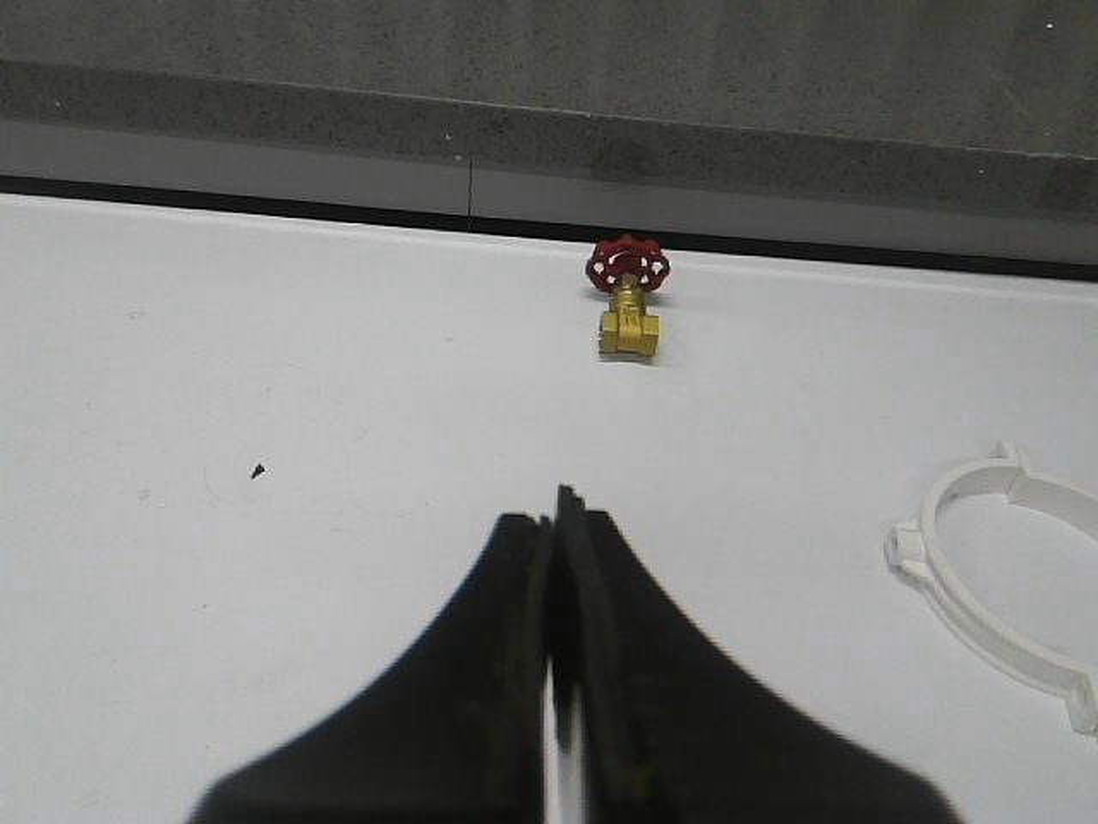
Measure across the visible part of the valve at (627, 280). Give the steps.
True size ≈ 7.2 cm
Opposite edges: (622, 350), (631, 236)
Size in pixels = √((631 − 622)² + (350 − 236)²) = 114 px
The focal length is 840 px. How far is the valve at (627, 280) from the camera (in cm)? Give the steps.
Distance = focal length × true size / size in pixels = 840 × 7.2 / 114 = 53.1 cm
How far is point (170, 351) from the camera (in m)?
0.480
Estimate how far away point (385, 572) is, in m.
0.384
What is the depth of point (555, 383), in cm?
48.5
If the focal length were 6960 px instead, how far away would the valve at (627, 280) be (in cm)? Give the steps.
Distance = focal length × true size / size in pixels = 6960 × 7.2 / 114 = 439.6 cm
